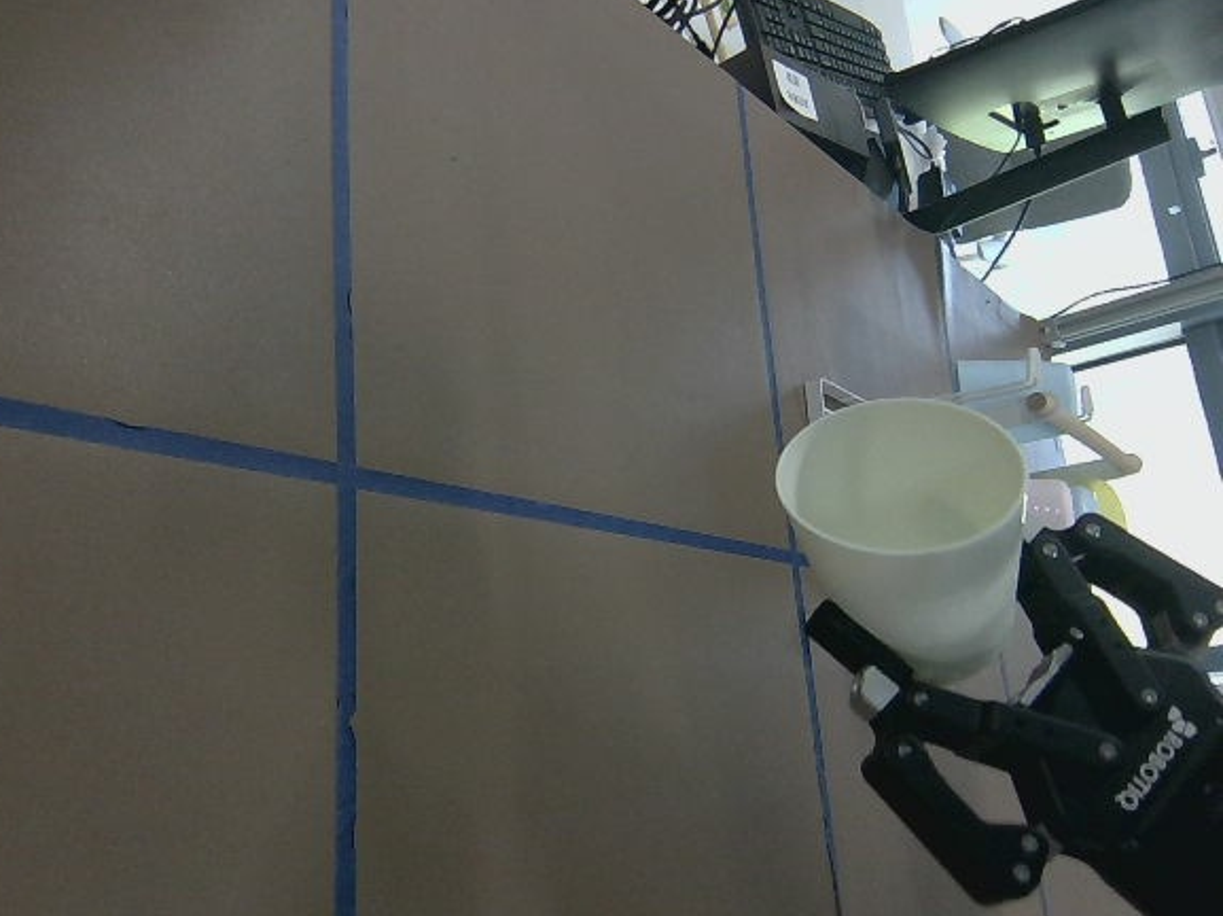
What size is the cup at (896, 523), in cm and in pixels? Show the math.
Actual size ~ 8.7 cm
Opposite edges: (888, 646), (906, 399)
Size in pixels = sqrt((906 - 888)**2 + (646 - 399)**2) = 248 px
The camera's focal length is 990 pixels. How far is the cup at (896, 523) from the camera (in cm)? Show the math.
Depth = focal length * actual size / size in pixels = 990 * 8.7 / 248 = 34.7 cm
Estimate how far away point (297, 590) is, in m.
0.394
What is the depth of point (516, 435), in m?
0.513
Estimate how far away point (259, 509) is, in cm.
39.0
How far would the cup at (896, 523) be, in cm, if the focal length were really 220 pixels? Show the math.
Depth = focal length * actual size / size in pixels = 220 * 8.7 / 248 = 7.7 cm
